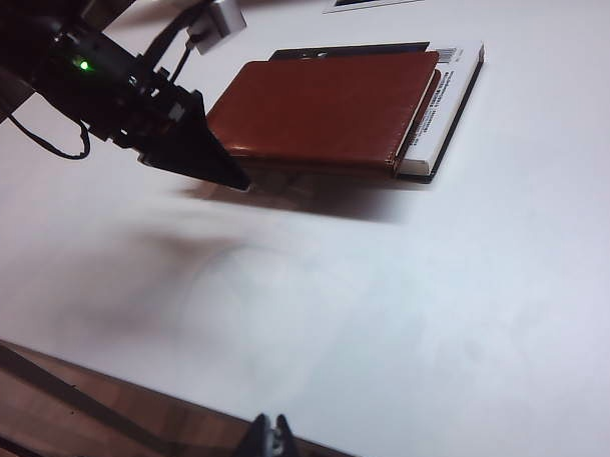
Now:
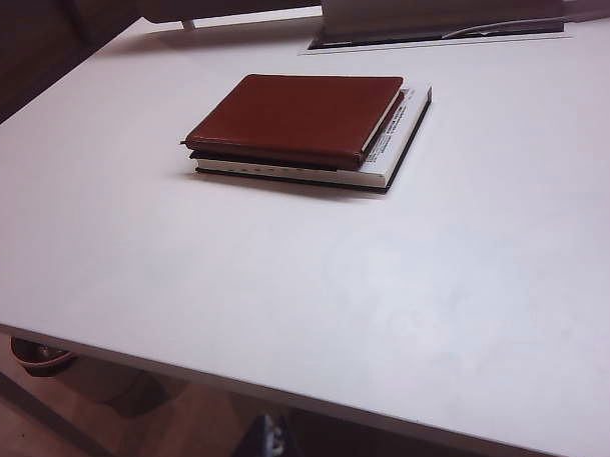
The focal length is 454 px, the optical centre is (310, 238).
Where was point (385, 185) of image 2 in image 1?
[429, 172]
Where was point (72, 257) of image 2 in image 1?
[81, 263]
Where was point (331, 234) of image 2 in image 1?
[364, 236]
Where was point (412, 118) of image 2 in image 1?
[461, 84]
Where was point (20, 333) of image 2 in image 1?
[28, 351]
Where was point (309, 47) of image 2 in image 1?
[336, 3]
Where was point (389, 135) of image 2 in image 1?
[433, 109]
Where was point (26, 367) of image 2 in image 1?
hidden
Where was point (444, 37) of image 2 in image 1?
out of view
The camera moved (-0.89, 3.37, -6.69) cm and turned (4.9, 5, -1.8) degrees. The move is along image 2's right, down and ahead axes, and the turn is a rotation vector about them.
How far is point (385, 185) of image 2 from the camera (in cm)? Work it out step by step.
Match in image 1: (429, 172)
Lens distortion: small
Without the rotation = (429, 172) rotated by (-4.9, -5, 1.8) degrees = (388, 215)
Shift in y = 215 - 185 = 30 px
Pixels from centre = 215 - 238 = -23 px
Depth = (focal length * move down - pixels from centre * move ahead) / shift = (454 * 3.37 - (-23) * (-6.69)) / 30 = (1529.98 - 153.87) / 30 = 1376.11 / 30 = 45.9 cm
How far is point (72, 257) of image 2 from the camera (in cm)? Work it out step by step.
Match in image 1: (81, 263)
Lens distortion: small
Without the rotation = (81, 263) rotated by (-4.9, -5, 1.8) degrees = (25, 296)
Shift in x = 25 - 72 = -47 px
Pixels from centre = 25 - 310 = -285 px
Depth = (focal length * move right - pixels from centre * move ahead) / shift = (454 * (-0.89) - (-285) * (-6.69)) / (-47) = (-404.06 - 1906.65) / (-47) = -2310.71 / (-47) = 49.2 cm
